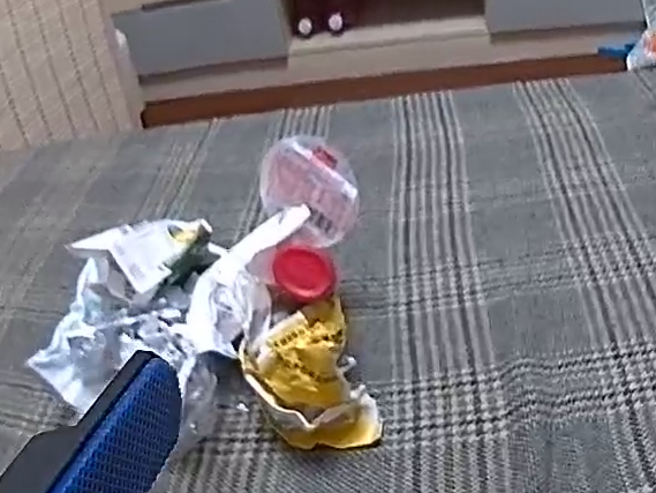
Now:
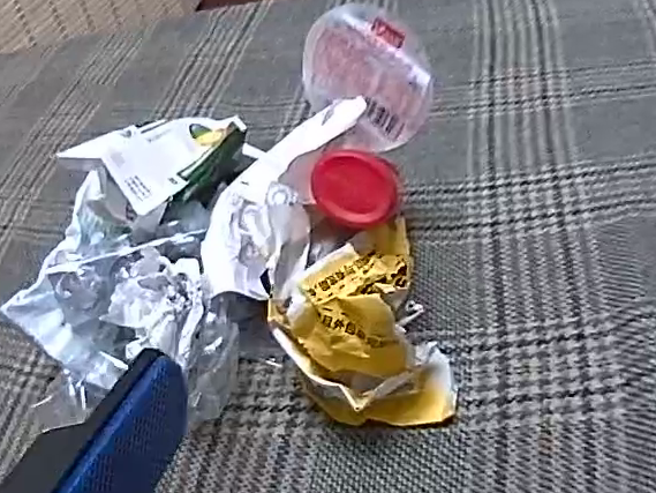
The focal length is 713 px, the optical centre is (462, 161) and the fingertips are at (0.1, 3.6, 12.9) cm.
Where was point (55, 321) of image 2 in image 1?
[69, 375]
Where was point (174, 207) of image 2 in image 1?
[163, 288]
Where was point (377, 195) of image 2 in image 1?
[320, 278]
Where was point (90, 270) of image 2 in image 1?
[99, 335]
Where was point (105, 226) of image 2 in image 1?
[104, 304]
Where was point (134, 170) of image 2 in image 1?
[132, 259]
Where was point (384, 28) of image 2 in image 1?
[322, 153]
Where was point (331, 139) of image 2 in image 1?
[284, 237]
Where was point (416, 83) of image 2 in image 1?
[347, 196]
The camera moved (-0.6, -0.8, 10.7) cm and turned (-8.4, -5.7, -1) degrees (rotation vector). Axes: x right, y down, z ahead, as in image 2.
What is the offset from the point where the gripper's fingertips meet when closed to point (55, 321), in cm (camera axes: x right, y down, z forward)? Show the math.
Same point in image 1: (69, 375)
Lens distortion: too large to triangulate
Estimated depth: about 28.1 cm
Right of the camera: about -18.5 cm
Down from the camera: about 7.3 cm
Offset = (right, down, depth) - fingertips = (-18.5, 7.3, 28.1) - (0.1, 3.6, 12.9) = (-18.6, 3.7, 15.2) cm
Between the fingers? no
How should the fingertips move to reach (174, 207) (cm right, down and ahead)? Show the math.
Same point in image 1: (163, 288)
Lens distortion: too large to triangulate
Estimated depth: about 31.8 cm
Right of the camera: about -13.6 cm
Down from the camera: about 2.2 cm
Offset = (right, down, depth) - fingertips = (-13.6, 2.2, 31.8) - (0.1, 3.6, 12.9) = (-13.7, -1.4, 18.9) cm
Between the fingers? no
